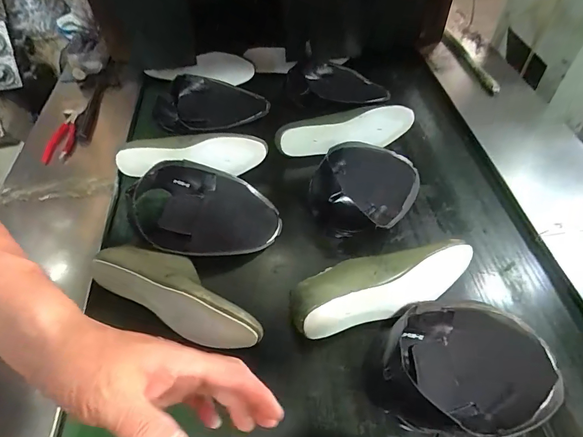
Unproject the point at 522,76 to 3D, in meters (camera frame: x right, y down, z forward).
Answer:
(0.666, -0.411, 1.046)

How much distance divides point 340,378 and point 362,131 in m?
0.502

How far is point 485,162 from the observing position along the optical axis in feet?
2.735

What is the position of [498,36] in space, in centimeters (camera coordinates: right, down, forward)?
(71.8, -63.1, 126.0)

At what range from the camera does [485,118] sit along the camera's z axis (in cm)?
115.9

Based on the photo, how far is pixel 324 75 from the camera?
1.028 m

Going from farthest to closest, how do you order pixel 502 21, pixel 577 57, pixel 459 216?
pixel 502 21
pixel 577 57
pixel 459 216

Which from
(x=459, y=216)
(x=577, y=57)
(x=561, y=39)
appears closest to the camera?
(x=459, y=216)

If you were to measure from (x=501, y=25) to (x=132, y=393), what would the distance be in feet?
4.775

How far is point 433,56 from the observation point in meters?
1.067

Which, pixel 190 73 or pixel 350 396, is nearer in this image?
pixel 350 396

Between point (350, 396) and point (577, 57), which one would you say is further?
point (577, 57)

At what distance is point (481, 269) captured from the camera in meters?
0.646

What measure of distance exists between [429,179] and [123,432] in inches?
32.65

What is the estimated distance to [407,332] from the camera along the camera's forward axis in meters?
0.536

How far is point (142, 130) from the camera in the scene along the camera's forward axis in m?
1.034

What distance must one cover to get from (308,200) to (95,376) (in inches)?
20.31

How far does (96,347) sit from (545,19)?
143.9 cm

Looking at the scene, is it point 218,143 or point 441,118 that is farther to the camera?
point 441,118

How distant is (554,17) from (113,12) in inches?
50.13

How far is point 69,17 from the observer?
3.767ft

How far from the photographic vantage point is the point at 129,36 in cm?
106.7

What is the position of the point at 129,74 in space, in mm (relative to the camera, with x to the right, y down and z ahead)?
(-450, -402, 1054)
